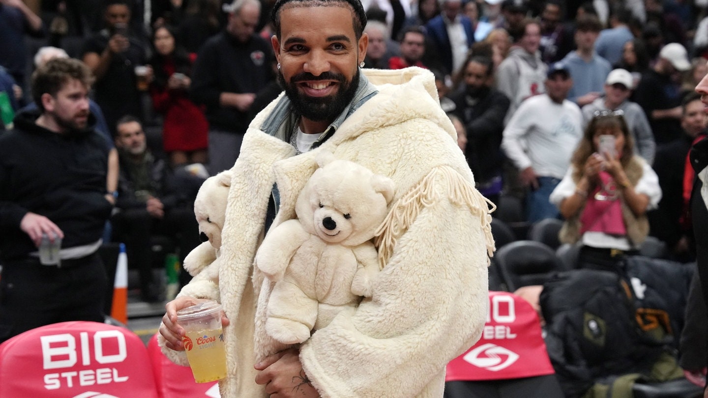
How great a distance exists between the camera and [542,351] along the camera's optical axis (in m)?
3.89

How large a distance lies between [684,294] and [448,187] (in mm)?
3790

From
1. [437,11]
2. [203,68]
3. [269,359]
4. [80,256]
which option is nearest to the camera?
[269,359]

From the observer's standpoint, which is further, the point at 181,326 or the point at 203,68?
the point at 203,68

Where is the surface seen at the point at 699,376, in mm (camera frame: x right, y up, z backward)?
(1862, -957, -4590)

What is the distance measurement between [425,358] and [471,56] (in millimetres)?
6029

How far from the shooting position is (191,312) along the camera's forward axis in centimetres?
207

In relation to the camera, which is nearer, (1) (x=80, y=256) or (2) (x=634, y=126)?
(1) (x=80, y=256)

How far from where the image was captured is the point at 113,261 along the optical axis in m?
5.50

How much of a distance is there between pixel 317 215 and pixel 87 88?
3251mm

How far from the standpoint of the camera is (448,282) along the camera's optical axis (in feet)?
6.06

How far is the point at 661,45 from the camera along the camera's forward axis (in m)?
10.3

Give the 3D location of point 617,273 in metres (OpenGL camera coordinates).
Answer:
(1.54, -0.44, -4.99)

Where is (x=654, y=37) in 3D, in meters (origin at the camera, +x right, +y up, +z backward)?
(3.55, 1.92, -10.09)

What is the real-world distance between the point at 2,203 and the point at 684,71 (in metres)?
6.84

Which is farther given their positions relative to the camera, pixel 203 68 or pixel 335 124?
pixel 203 68

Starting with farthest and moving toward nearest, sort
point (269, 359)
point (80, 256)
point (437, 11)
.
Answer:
point (437, 11)
point (80, 256)
point (269, 359)

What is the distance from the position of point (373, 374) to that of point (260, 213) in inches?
20.3

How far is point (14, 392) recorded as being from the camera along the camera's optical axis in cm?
316

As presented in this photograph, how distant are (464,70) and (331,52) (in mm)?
5796

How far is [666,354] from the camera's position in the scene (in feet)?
16.0

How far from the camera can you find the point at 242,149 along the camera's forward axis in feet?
7.29

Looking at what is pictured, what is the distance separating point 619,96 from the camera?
7738 millimetres
